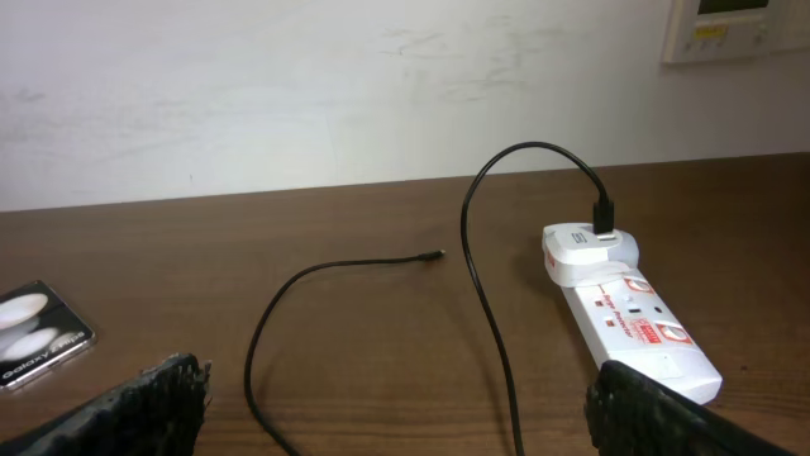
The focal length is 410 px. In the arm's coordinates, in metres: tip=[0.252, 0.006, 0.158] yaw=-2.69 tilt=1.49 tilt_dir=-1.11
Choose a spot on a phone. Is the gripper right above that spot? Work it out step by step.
Phone: pixel (46, 335)
Going straight down, the gripper lands: below the image
Offset right in the image ≈ -0.350 m
Offset up in the image ≈ 0.214 m
Image right, in the arm's axes = (cos(yaw), sin(yaw)) = (cos(-2.69), sin(-2.69)) = (-0.900, -0.436)
Image up, in the arm's axes = (-sin(yaw), cos(yaw)) = (0.436, -0.900)
Move = offset right × image right + offset up × image up = -0.350 × (-0.900, -0.436) + 0.214 × (0.436, -0.900) = (0.408, -0.040) m
Target = tip + move = (0.252, 0.006) + (0.408, -0.040) = (0.660, -0.034) m
Distance to move = √(0.408² + (-0.040)²) = 0.410 m
Lined up (within 0.02 m)? 0.410 ≥ 0.02, so no
